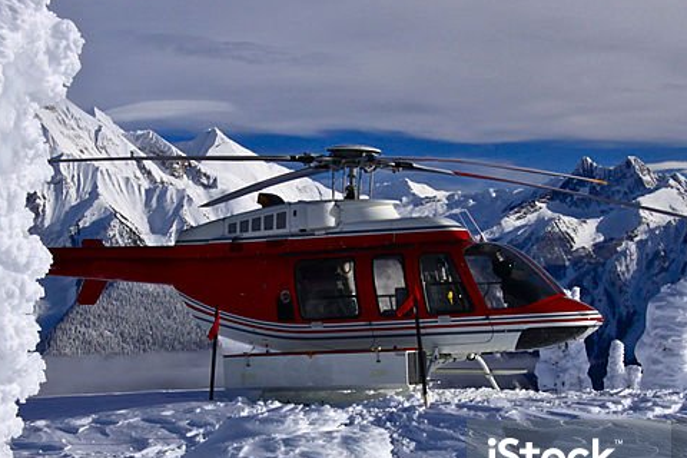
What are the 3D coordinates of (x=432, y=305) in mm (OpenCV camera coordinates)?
(1118, 969, 12558)

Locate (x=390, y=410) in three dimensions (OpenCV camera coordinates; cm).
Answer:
(48, 187, 1026)

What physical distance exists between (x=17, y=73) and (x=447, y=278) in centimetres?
1001

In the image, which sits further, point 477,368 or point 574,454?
point 477,368

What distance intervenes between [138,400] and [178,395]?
55 cm

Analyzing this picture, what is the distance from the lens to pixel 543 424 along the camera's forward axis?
375 inches

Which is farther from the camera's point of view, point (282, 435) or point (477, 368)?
point (477, 368)

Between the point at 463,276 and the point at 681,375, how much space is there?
6475 millimetres

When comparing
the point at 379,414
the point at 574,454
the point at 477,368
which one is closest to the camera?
the point at 574,454

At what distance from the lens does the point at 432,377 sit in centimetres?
1382

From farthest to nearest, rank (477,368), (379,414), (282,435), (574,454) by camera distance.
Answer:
1. (477,368)
2. (379,414)
3. (574,454)
4. (282,435)

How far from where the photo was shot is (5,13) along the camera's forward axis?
280 centimetres

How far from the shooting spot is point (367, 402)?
36.2 feet

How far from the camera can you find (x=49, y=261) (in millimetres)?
2935

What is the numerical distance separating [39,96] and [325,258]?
33.0 ft

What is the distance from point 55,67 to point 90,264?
1090 centimetres

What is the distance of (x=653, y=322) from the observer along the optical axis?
56.7 ft

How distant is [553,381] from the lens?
28.0 meters

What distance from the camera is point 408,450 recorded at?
8.99 m

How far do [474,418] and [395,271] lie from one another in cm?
327

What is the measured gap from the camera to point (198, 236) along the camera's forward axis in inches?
552

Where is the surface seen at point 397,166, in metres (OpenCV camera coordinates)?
(0.63, -0.72, 11.95)
